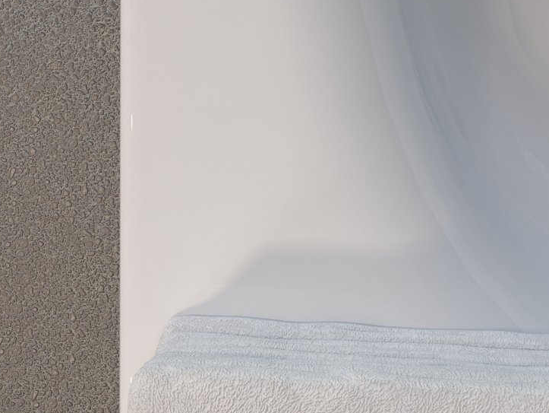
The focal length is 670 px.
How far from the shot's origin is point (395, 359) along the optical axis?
390 mm

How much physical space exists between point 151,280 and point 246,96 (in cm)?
14

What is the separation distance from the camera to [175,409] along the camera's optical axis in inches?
13.0

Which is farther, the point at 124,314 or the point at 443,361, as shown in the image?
the point at 124,314

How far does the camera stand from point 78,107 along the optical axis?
947 millimetres

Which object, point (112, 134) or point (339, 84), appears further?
point (112, 134)

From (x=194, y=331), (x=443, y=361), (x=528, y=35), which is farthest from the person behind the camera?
(x=528, y=35)

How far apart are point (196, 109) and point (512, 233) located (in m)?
0.32

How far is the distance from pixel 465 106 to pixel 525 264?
0.26m

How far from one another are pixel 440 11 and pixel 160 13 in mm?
465

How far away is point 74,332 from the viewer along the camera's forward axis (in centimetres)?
96

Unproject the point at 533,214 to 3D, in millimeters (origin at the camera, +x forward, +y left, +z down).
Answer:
(709, -269, 7)

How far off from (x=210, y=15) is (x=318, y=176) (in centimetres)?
13

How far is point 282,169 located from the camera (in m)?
0.46

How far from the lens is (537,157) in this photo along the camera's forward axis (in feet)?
2.70

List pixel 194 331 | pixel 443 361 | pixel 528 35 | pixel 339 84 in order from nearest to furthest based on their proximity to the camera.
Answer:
1. pixel 443 361
2. pixel 194 331
3. pixel 339 84
4. pixel 528 35

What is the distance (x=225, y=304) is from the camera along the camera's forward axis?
0.46 meters

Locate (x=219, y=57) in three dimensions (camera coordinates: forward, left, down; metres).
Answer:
(0.45, 0.04, -0.10)

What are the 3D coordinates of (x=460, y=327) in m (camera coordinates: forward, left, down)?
(0.47, -0.13, 0.08)

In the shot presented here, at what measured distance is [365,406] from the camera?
33cm

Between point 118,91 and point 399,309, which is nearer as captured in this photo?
point 399,309

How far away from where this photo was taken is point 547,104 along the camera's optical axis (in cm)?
91

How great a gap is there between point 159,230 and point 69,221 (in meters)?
0.54
